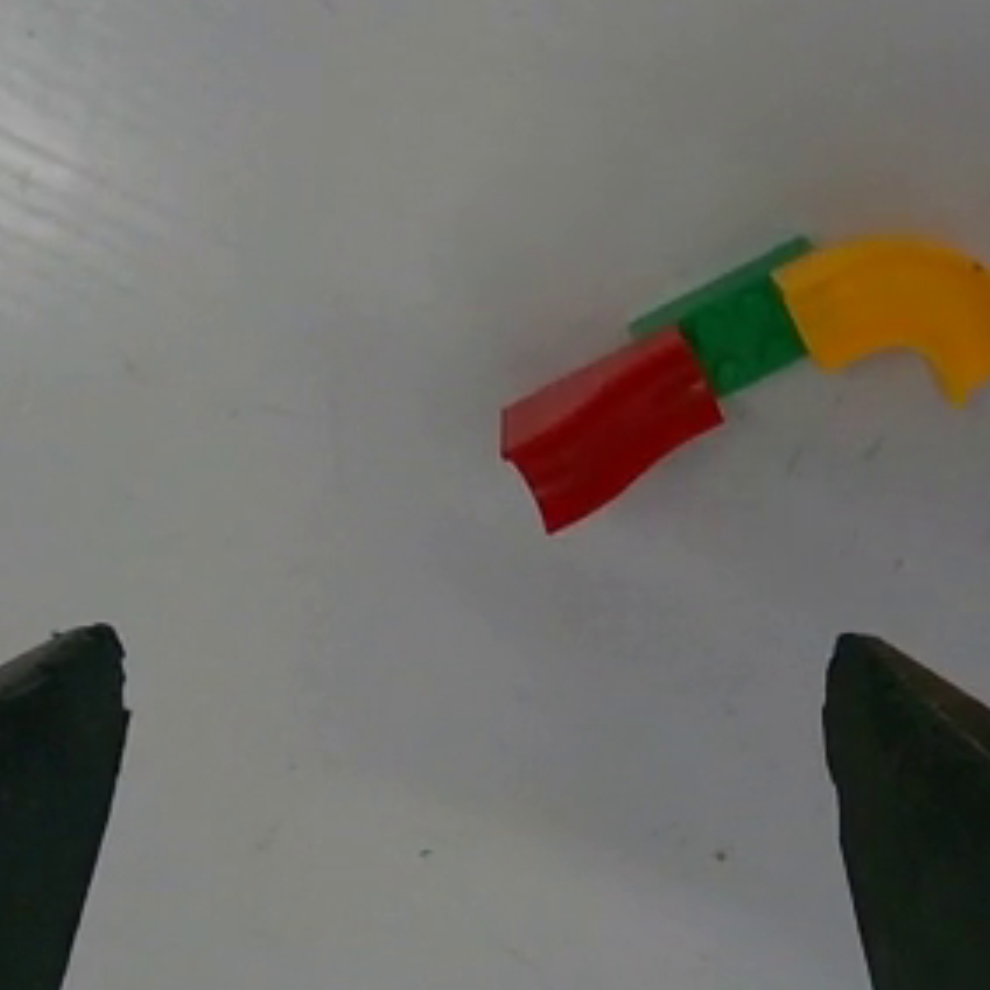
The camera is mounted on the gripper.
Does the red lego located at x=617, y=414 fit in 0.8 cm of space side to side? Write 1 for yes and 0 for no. 0
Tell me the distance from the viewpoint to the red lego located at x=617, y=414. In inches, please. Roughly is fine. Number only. 8
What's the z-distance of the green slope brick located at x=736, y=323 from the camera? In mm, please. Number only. 218
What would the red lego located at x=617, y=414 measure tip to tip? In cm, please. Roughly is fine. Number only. 3
